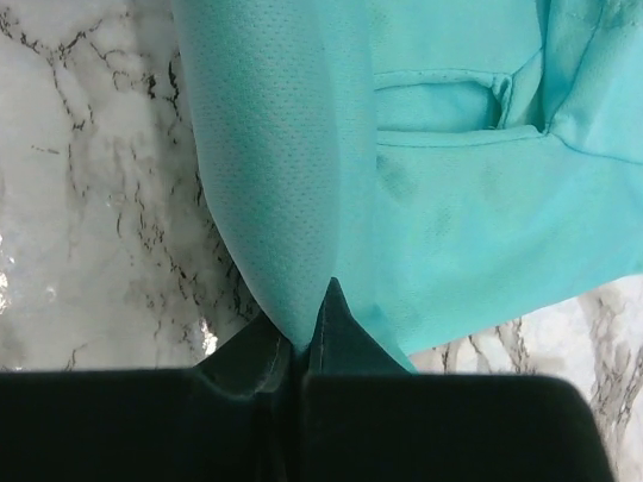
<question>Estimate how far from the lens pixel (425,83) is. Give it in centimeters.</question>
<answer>16.7 cm, roughly.</answer>
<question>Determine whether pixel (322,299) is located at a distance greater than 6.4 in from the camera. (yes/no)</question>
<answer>no</answer>
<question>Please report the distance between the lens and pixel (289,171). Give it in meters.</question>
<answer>Roughly 0.104 m.</answer>
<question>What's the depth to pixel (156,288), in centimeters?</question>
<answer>Pixel (156,288) sits about 15.7 cm away.</answer>
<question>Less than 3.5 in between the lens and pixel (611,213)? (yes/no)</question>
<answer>no</answer>
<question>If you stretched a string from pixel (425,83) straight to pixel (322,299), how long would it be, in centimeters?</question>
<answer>roughly 9.7 cm</answer>
